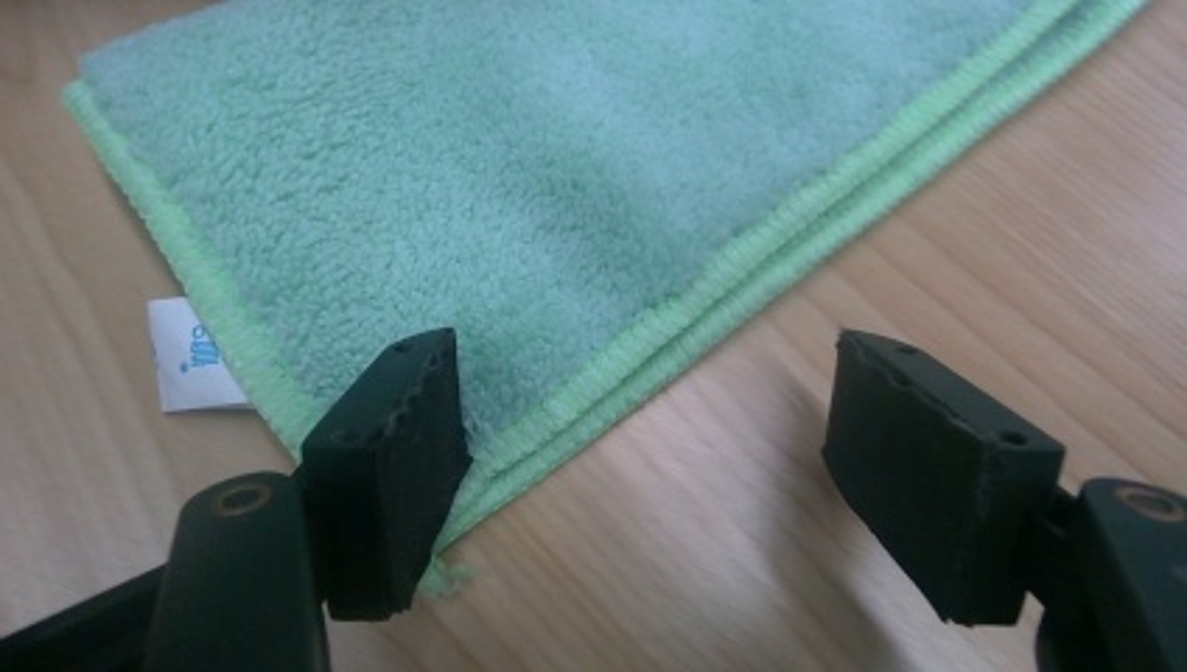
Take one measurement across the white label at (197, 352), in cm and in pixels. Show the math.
Actual size ≈ 1.8 cm
Edge pixels: (191, 309), (205, 406)
Size in pixels = √((205 - 191)² + (406 - 309)²) = 98 px
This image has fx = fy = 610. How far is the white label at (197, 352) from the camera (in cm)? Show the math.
Depth = focal length × actual size / size in pixels = 610 × 1.8 / 98 = 11.2 cm
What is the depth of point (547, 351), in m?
0.10
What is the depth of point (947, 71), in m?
0.13
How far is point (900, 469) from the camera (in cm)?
7.4
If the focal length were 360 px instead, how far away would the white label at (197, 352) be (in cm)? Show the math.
Depth = focal length × actual size / size in pixels = 360 × 1.8 / 98 = 6.6 cm
